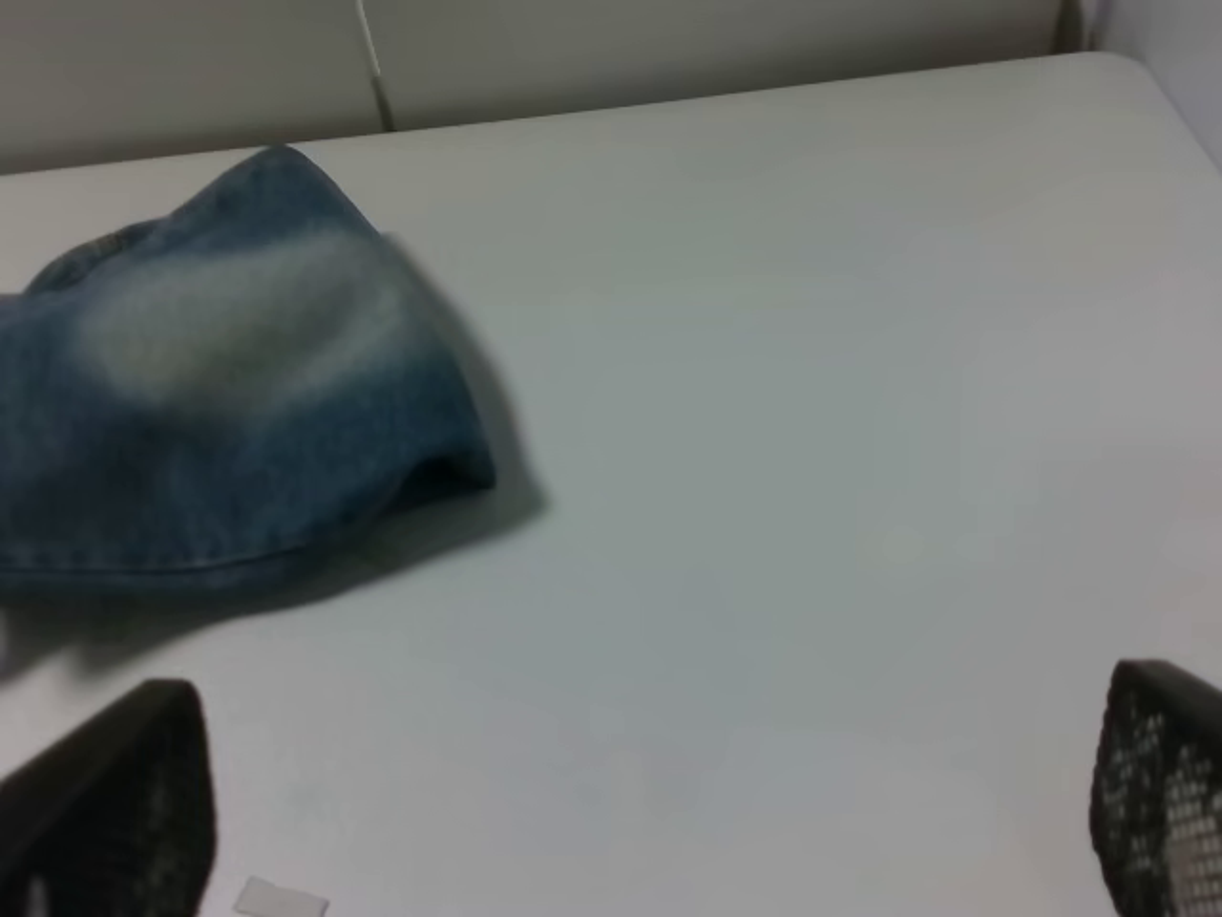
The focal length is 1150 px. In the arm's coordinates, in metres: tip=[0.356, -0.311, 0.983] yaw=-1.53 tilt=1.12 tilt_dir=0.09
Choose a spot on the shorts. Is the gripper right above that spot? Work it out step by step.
Shorts: pixel (212, 383)
Where the gripper would land: below the picture
Offset right in the picture: about -0.191 m
Offset up in the picture: about 0.291 m
Picture right, in the arm's axes = (cos(yaw), sin(yaw)) = (cos(-1.53), sin(-1.53)) = (0.041, -0.999)
Picture up, in the arm's axes = (-sin(yaw), cos(yaw)) = (0.999, 0.041)
Move = offset right * picture right + offset up * picture up = -0.191 * (0.041, -0.999) + 0.291 * (0.999, 0.041) = (0.283, 0.203) m
New position = tip + move = (0.356, -0.311) + (0.283, 0.203) = (0.639, -0.108) m
Length of the move = sqrt(0.283^2 + 0.203^2) = 0.348 m
Lined up (within 0.02 m)? 0.348 >= 0.02, so no
